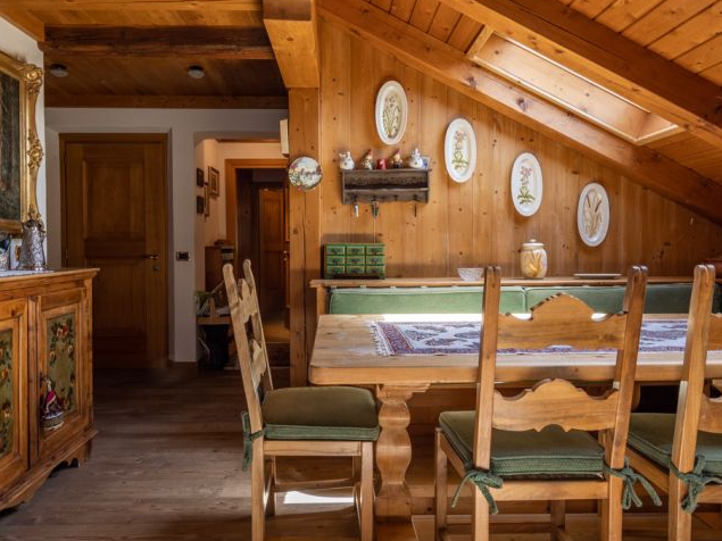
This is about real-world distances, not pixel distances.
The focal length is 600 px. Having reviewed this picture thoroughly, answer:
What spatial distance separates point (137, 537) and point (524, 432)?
1.47 m

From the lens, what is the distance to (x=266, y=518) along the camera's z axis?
2.36 metres

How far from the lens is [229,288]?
1.91m

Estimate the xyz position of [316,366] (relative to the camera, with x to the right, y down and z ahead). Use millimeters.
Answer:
(-130, 272, 1711)

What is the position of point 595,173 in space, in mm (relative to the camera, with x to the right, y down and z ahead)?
(1607, -676, 4172)

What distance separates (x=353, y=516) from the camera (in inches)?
95.5

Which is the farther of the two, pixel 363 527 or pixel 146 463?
pixel 146 463

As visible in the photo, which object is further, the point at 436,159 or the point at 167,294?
the point at 167,294

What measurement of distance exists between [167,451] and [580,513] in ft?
6.62

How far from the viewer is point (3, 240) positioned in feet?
8.34

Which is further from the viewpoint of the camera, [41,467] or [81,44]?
[81,44]

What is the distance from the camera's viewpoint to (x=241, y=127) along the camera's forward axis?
5.05 metres

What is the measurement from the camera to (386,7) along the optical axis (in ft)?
11.4

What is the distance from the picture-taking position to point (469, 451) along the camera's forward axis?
1782 millimetres

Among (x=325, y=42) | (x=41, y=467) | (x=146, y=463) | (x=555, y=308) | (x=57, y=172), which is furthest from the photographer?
(x=57, y=172)

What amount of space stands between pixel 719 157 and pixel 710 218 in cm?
83

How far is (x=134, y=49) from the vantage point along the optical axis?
10.7 feet

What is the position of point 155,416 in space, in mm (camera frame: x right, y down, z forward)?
(-1317, 924, 3785)

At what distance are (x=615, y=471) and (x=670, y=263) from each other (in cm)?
300

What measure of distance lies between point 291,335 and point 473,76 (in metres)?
2.02

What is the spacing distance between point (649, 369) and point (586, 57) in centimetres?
157

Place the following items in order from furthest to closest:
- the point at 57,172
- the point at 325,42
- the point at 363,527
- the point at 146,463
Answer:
1. the point at 57,172
2. the point at 325,42
3. the point at 146,463
4. the point at 363,527

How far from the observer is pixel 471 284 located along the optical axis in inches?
142
